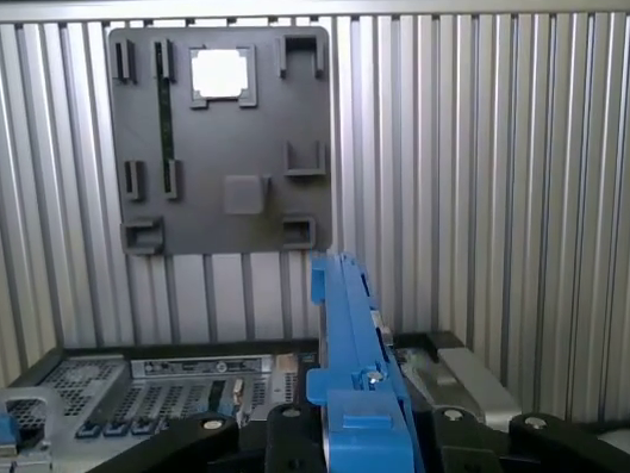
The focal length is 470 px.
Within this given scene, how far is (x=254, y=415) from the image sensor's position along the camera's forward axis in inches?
14.36

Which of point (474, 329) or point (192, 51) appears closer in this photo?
point (192, 51)

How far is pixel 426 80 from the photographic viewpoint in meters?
0.474

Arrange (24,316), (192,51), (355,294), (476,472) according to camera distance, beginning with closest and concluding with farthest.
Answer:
1. (476,472)
2. (355,294)
3. (192,51)
4. (24,316)

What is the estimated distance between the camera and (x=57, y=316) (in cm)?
47.3

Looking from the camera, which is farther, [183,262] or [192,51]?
[183,262]

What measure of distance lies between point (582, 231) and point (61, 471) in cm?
52.8

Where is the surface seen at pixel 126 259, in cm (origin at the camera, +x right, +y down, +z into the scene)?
(-18.9, 2.3, 47.1)

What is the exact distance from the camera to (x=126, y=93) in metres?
0.442

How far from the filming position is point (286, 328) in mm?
496

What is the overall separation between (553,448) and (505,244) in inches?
16.71

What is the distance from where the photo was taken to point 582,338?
528 millimetres

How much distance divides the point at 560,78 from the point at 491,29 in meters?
0.089

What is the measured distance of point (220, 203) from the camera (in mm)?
464

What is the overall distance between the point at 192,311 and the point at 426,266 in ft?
0.815

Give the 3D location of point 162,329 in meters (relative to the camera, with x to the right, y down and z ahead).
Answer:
(-0.157, 0.096, 0.484)

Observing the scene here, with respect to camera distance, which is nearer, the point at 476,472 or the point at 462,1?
the point at 476,472

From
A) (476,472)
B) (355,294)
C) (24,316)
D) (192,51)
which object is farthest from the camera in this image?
(24,316)

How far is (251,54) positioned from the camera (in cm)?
44.6

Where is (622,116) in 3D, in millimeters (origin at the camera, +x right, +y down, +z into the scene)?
(326, -128, 498)

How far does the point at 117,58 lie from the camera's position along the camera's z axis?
16.59 inches

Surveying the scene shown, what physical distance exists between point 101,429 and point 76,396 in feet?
0.217

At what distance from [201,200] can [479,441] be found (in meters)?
0.395
